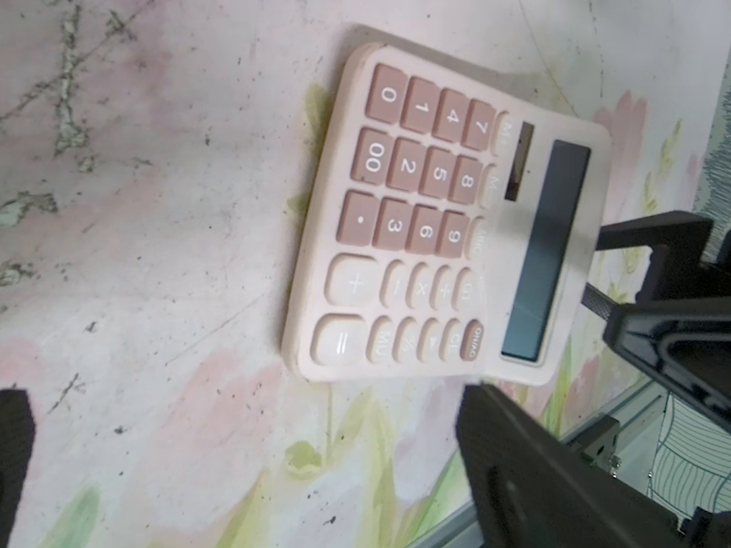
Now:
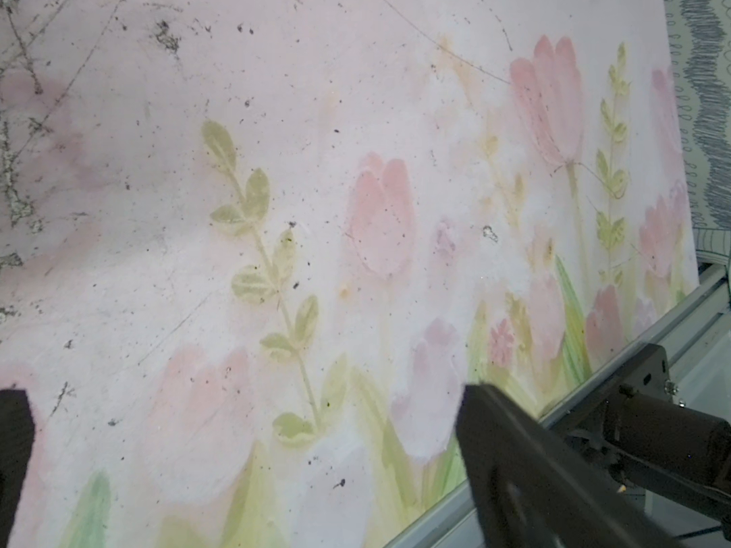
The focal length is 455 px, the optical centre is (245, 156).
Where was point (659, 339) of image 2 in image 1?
[614, 412]
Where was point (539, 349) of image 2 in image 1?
[529, 405]
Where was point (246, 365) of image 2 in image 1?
[277, 383]
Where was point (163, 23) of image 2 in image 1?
out of view
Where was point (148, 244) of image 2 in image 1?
[213, 220]
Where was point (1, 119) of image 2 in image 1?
[74, 0]
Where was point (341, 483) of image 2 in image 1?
[331, 520]
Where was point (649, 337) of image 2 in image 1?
[608, 409]
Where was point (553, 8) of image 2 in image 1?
[645, 63]
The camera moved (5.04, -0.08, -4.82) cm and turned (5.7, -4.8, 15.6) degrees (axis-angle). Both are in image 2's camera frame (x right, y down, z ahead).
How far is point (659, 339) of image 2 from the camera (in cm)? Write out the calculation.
Match in image 1: (614, 412)
Lens distortion: small, but non-square pixels can throw off triangulation
Depth by eye ≈ 43.6 cm
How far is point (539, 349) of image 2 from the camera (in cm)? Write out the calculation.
Match in image 1: (529, 405)
Lens distortion: small, but non-square pixels can throw off triangulation
Depth by eye ≈ 33.5 cm
